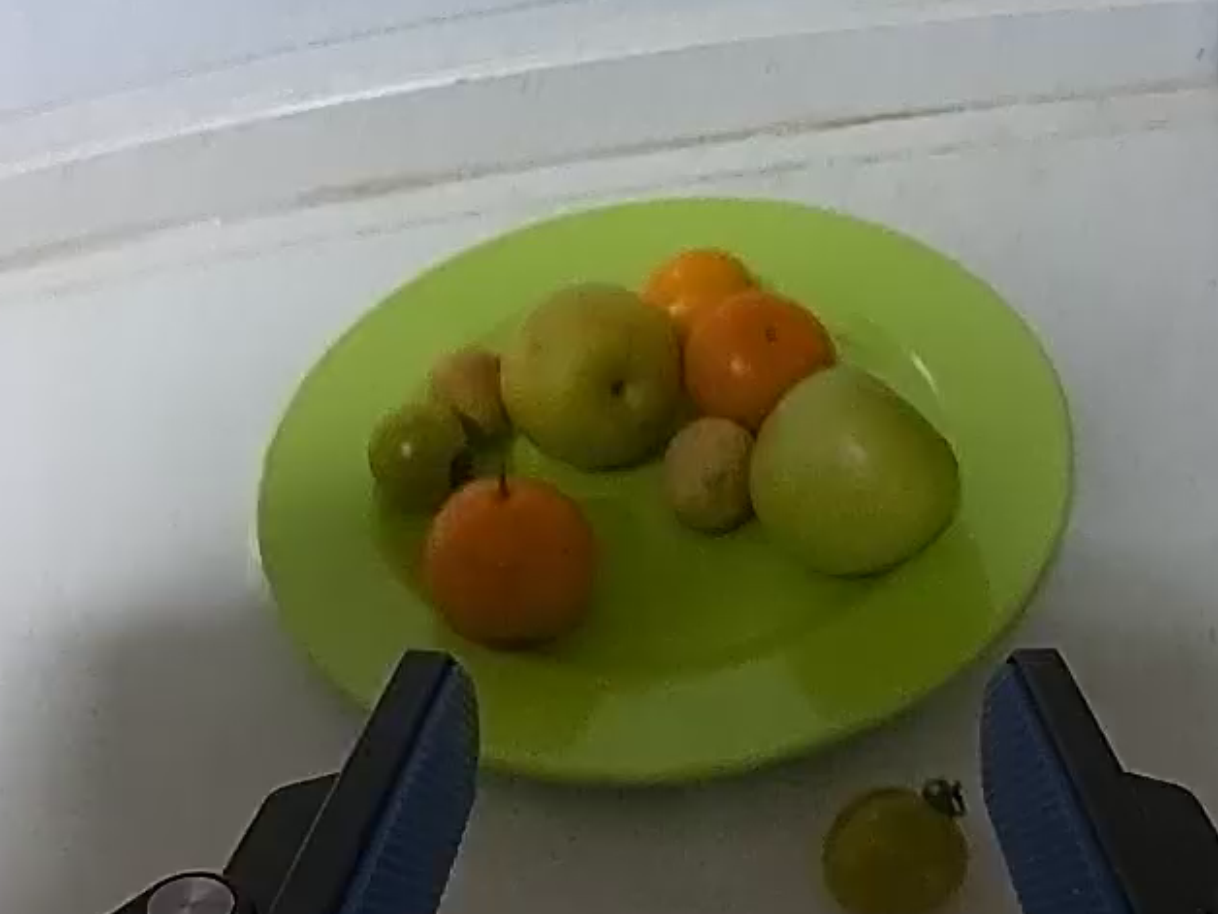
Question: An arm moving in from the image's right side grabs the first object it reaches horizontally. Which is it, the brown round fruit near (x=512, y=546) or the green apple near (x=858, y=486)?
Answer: The green apple

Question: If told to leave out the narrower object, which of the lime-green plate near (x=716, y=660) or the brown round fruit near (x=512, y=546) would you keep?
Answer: The lime-green plate

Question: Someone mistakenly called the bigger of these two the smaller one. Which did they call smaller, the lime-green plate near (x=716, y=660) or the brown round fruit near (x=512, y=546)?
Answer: The lime-green plate

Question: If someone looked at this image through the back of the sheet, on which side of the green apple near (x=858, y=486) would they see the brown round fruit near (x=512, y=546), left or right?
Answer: Right

